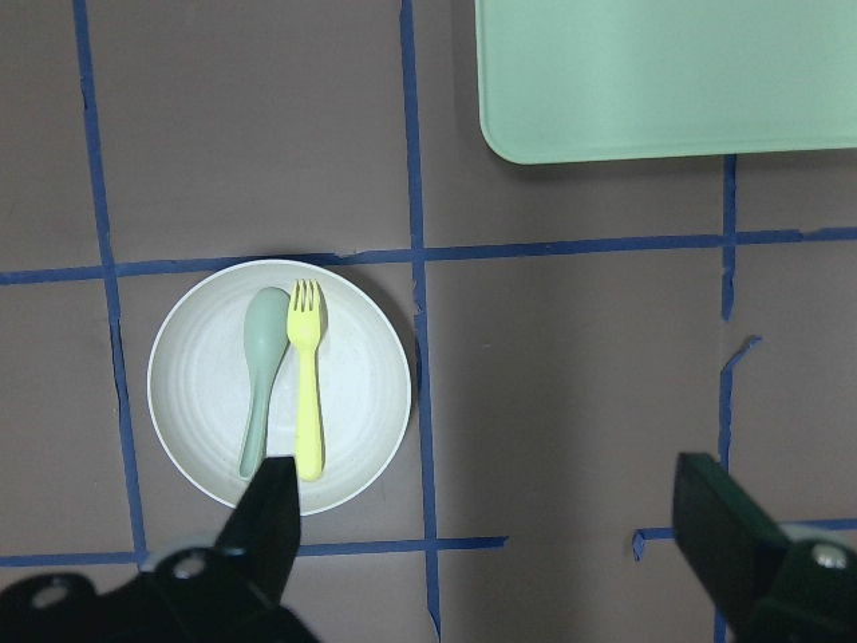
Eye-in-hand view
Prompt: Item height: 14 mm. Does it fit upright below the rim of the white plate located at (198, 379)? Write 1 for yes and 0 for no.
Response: 1

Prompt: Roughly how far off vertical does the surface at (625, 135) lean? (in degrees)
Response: 88

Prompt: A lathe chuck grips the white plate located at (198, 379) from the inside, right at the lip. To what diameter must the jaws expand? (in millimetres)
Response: 189

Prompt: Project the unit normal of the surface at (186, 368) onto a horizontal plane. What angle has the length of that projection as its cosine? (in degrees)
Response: 54

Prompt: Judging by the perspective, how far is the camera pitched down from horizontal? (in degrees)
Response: 81

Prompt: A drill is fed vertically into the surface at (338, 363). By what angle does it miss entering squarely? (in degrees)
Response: 1

